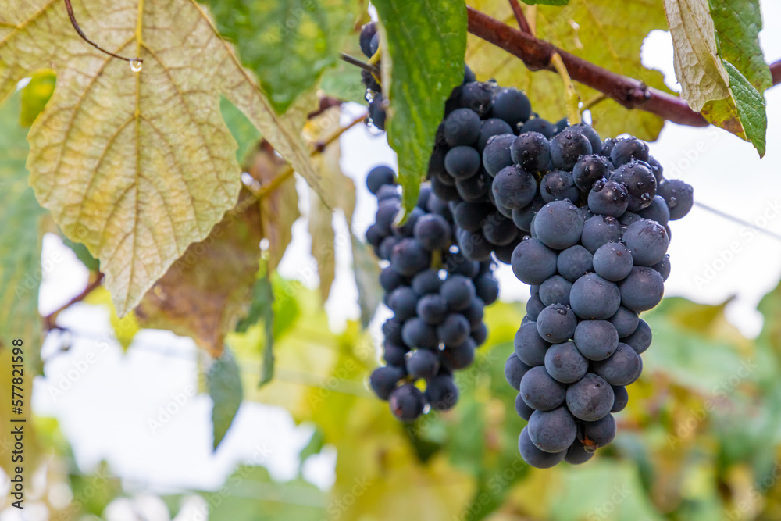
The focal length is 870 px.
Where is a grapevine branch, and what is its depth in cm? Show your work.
Pixel: (582, 70)
Opposite edges: (469, 21), (706, 124)
Span in pixels = √((706 - 469)² + (124 - 21)²) = 258 px
Physical span ≈ 11.2 cm
Depth = focal length × physical span / span in pixels = 870 × 11.2 / 258 = 37.8 cm
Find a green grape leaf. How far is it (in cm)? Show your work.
Pixel: (224, 394)
Opposite edges: (215, 450), (226, 347)
Span in pixels = √((226 - 215)² + (450 - 347)²) = 104 px
Physical span ≈ 6.2 cm
Depth = focal length × physical span / span in pixels = 870 × 6.2 / 104 = 51.9 cm
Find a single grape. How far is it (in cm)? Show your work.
Pixel: (558, 225)
Opposite edges: (550, 202), (566, 248)
Span in pixels = √((566 - 550)² + (248 - 202)²) = 49 px
Physical span ≈ 1.8 cm
Depth = focal length × physical span / span in pixels = 870 × 1.8 / 49 = 32.0 cm
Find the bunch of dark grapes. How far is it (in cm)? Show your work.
Pixel: (582, 279)
Opposite edges: (568, 462), (593, 131)
Span in pixels = √((593 - 568)² + (462 - 131)²) = 332 px
Physical span ≈ 12.1 cm
Depth = focal length × physical span / span in pixels = 870 × 12.1 / 332 = 31.7 cm
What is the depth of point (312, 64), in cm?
28.4
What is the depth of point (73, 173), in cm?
37.9
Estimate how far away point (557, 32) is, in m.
0.424
